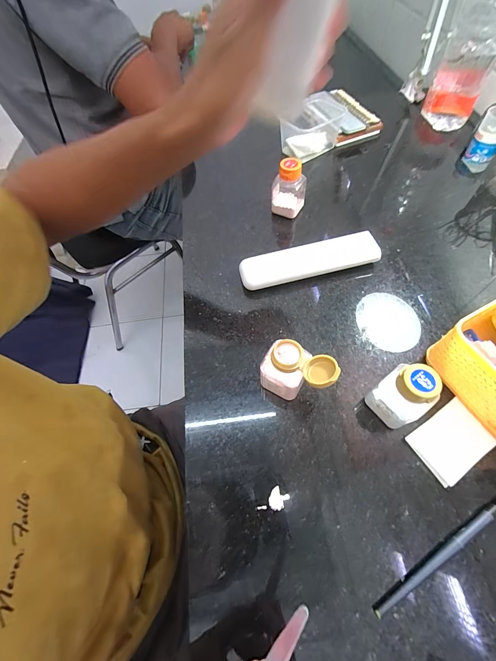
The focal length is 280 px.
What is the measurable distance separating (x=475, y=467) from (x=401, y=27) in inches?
50.91

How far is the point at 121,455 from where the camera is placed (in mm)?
352

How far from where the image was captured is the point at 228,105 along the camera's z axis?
0.689 ft

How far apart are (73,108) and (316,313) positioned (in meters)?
0.700

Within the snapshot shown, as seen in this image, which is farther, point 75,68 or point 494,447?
point 75,68

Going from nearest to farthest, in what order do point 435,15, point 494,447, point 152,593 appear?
point 494,447 → point 152,593 → point 435,15

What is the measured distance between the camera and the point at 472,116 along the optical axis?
53.6cm

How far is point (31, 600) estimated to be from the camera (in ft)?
0.669

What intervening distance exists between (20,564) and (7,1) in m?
0.768

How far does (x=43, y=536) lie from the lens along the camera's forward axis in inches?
8.53

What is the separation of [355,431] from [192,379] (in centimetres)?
17.7

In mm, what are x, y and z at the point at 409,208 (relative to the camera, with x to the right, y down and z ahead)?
(403, -304, 707)

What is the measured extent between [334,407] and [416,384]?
87 millimetres

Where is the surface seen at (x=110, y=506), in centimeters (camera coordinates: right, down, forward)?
(-14.7, 18.9, 30.3)

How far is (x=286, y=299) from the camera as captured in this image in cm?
36.1

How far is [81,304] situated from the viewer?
1284 mm

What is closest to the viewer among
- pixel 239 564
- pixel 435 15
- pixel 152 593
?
pixel 239 564

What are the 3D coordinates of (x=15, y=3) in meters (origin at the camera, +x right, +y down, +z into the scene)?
(-0.369, -0.519, 0.450)

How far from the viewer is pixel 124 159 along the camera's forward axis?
260 millimetres

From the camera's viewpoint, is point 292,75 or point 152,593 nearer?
point 292,75

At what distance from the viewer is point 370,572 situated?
0.744 feet

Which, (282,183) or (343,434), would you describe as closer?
(343,434)

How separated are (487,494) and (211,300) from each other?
33.6cm
